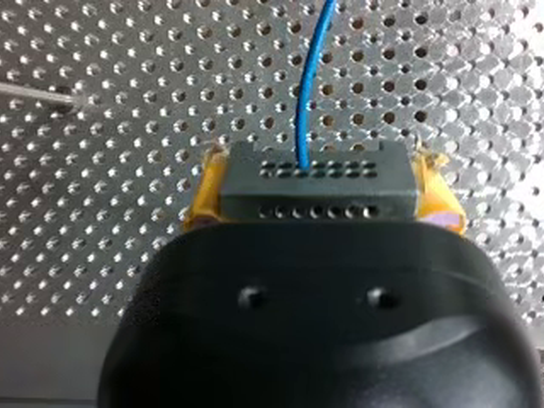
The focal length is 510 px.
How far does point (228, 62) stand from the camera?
0.343 m

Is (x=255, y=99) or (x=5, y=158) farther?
(x=5, y=158)

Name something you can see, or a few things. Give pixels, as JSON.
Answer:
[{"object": "dark grey perforated connector block", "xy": [317, 181]}]

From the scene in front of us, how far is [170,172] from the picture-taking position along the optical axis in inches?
14.19

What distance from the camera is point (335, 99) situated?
33.3cm

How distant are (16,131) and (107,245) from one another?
0.342 ft

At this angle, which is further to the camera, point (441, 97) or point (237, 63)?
point (237, 63)

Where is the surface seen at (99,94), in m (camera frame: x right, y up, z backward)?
(-0.119, 0.076, -0.362)

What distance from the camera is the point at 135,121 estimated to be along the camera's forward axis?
0.359m

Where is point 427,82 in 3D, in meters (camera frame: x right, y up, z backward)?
(0.099, 0.078, -0.322)

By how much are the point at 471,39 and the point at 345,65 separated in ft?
0.260

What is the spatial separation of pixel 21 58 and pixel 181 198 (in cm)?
14.9

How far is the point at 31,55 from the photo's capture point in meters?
0.368

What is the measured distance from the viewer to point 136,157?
361 millimetres

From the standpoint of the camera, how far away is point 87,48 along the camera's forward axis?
1.181 ft

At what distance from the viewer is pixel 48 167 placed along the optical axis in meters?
0.374

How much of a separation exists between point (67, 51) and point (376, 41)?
0.694 feet

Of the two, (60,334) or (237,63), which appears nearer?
(237,63)
